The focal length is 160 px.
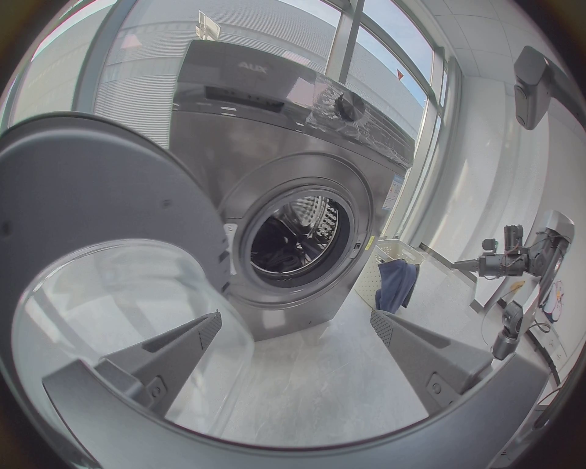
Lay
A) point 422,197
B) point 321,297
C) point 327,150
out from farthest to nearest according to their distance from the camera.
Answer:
point 422,197 → point 321,297 → point 327,150

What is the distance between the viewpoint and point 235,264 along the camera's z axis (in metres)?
0.341

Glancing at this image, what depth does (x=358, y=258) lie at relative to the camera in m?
0.519

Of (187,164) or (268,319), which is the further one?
(268,319)

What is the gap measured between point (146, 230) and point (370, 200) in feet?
1.506

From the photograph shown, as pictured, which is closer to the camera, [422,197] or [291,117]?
[291,117]

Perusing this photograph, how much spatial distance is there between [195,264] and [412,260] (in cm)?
121.6

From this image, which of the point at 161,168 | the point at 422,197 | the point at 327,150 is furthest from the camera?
the point at 422,197

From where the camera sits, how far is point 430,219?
177.7 centimetres

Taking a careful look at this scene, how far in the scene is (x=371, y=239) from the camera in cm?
49.3

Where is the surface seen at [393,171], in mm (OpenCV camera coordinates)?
(281, -173, 378)

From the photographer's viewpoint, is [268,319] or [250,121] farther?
[268,319]

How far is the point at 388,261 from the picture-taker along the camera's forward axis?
0.746 m

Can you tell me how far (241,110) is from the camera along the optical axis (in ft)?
0.633

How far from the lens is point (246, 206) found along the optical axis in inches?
11.34

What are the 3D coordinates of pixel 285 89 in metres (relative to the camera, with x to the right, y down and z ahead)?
(-0.010, -0.222, 0.191)

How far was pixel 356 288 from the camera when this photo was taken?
96.9 cm

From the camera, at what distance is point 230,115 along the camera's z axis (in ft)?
0.628

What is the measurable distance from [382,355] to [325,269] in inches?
22.84

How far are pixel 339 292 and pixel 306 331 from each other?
26.1 cm

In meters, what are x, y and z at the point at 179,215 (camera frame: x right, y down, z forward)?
(-0.112, -0.018, 0.136)

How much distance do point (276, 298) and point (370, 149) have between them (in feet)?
1.554

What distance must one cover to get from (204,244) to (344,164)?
0.305m
